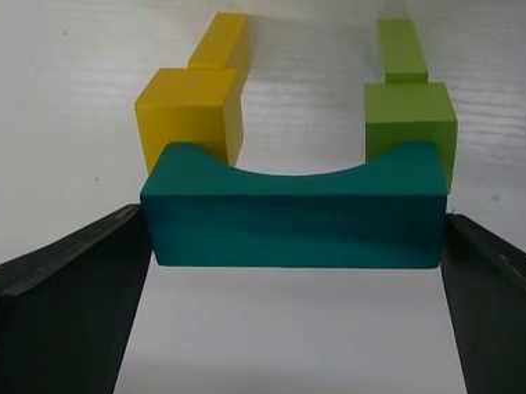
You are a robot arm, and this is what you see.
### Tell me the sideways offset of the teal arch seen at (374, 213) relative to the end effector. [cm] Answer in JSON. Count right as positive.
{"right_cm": 2.1}

